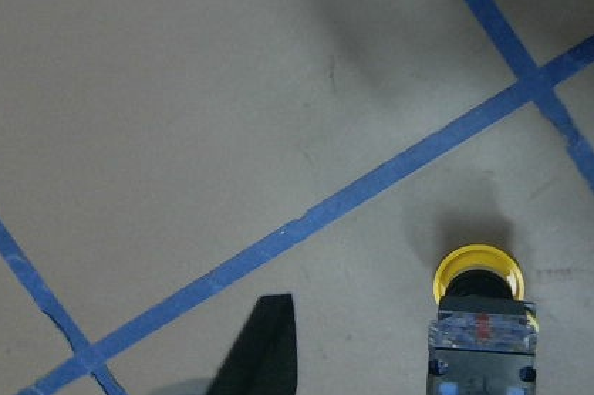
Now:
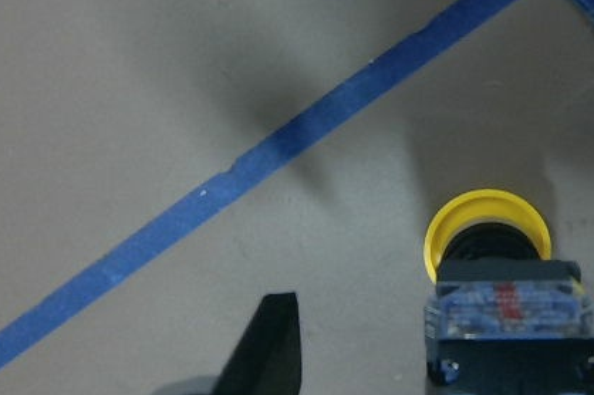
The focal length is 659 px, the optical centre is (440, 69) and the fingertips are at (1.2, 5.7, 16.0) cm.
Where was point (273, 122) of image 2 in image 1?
[334, 187]
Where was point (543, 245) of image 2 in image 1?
[518, 287]
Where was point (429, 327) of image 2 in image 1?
[431, 339]
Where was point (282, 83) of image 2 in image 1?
[342, 161]
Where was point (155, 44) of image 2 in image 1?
[257, 130]
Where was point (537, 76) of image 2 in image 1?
[520, 167]
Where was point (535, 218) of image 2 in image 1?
[513, 267]
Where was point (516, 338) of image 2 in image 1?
[484, 350]
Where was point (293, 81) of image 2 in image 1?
[350, 161]
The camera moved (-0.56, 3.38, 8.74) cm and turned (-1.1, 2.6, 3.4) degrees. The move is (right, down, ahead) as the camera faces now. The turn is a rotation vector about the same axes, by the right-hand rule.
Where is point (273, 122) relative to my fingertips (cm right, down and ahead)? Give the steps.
Match in image 1: (334, 187)
Lens distortion: small
Corrected for the turn = (334, 187) rotated by (1.1, -2.6, -3.4) degrees = (310, 182)
Disparity in y = 182 - 122 = 60 px
Pixels from centre = 182 - 69 = 113 px
Depth = (focal length * move down - pixels from centre * move ahead) / disparity = (659 * 3.38 - 113 * 8.74) / 60 = (2227.42 - 987.62) / 60 = 1239.8 / 60 = 20.7 cm
Right of the camera = (x - centre x) * depth / focal length = (273 - 440) * 20.7 / 659 = -5.2 cm
Down from the camera = (y - centre y) * depth / focal length = (122 - 69) * 20.7 / 659 = 1.7 cm
Offset = (right, down, depth) - fingertips = (-5.2, 1.7, 20.7) - (1.2, 5.7, 16.0) = (-6.4, -4.0, 4.7) cm
Between the fingers? no
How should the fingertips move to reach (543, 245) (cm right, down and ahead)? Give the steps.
Match in image 1: (518, 287)
Lens distortion: small
Corrected for the turn = (518, 287) rotated by (1.1, -2.6, -3.4) degrees = (500, 268)
Disparity in x = 500 - 543 = -43 px
Pixels from centre = 500 - 440 = 60 px
Depth = (focal length * move right - pixels from centre * move ahead) / disparity = (659 * (-0.56) - 60 * 8.74) / (-43) = (-369.04 - 524.4) / (-43) = -893.44 / (-43) = 20.8 cm
Right of the camera = (x - centre x) * depth / focal length = (543 - 440) * 20.8 / 659 = 3.3 cm
Down from the camera = (y - centre y) * depth / focal length = (245 - 69) * 20.8 / 659 = 5.6 cm
Offset = (right, down, depth) - fingertips = (3.3, 5.6, 20.8) - (1.2, 5.7, 16.0) = (2.1, -0.1, 4.8) cm
Between the fingers? no
